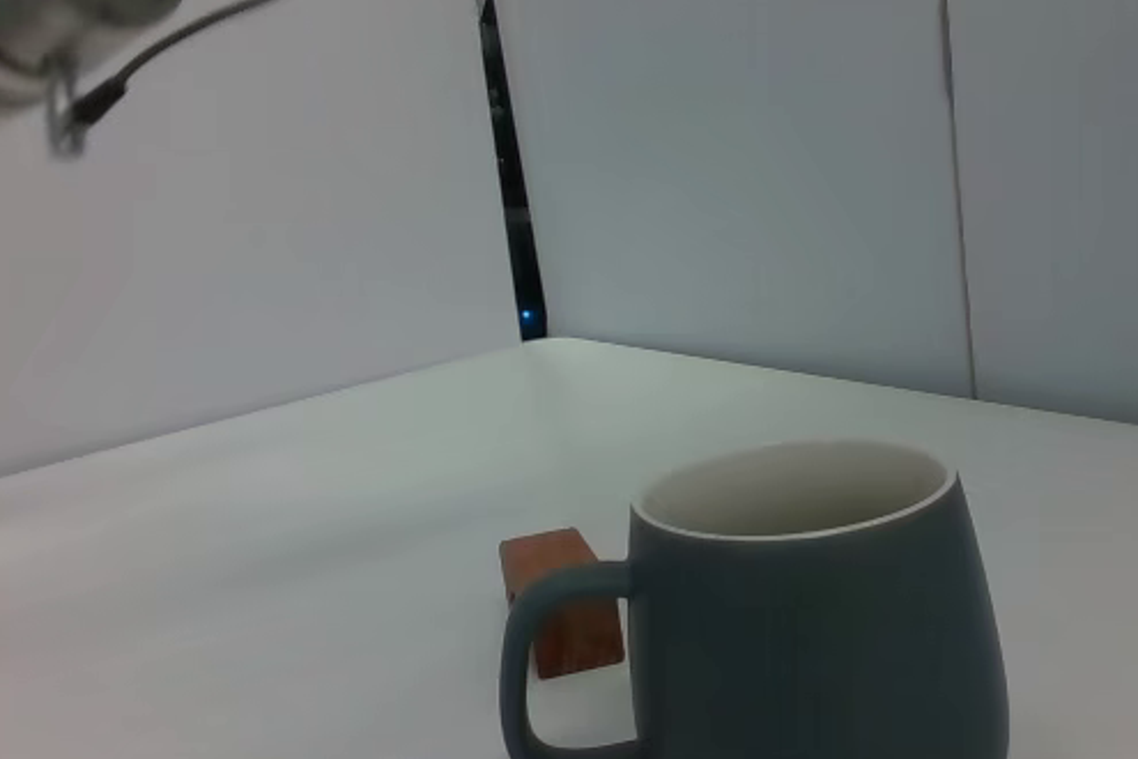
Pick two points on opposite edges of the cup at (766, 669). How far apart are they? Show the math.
True size ≈ 12.1 cm
Edges: (499, 694), (998, 648)
Apparent size = √((998 − 499)² + (694 − 648)²) = 501 px
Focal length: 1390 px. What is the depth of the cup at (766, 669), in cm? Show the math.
Depth = focal length × true size ÷ apparent size = 1390 × 12.1 ÷ 501 = 33.6 cm
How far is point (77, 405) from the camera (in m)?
0.867
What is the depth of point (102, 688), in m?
0.504
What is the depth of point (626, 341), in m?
0.971
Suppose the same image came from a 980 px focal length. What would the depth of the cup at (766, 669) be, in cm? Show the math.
Depth = focal length × true size ÷ apparent size = 980 × 12.1 ÷ 501 = 23.7 cm
